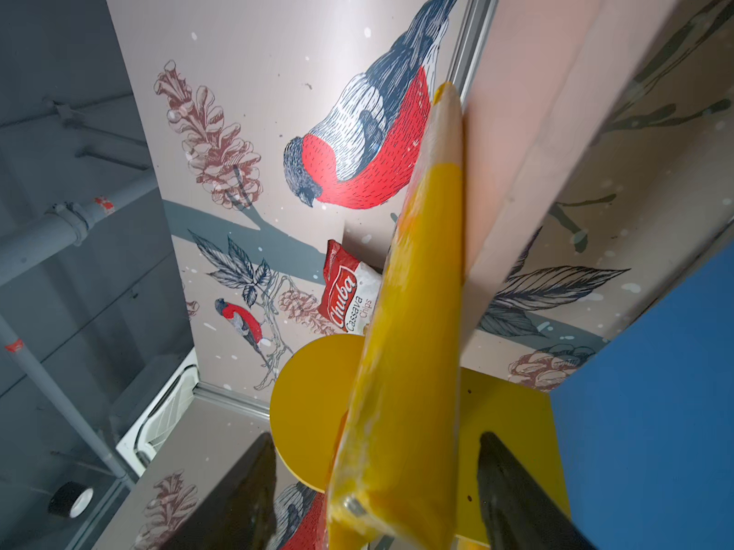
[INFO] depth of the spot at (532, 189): 3 in
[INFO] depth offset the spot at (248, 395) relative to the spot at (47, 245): -20 in
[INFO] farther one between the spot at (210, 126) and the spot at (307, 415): The spot at (210, 126)
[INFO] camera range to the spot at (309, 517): 34 in
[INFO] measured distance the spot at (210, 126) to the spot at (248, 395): 31 in
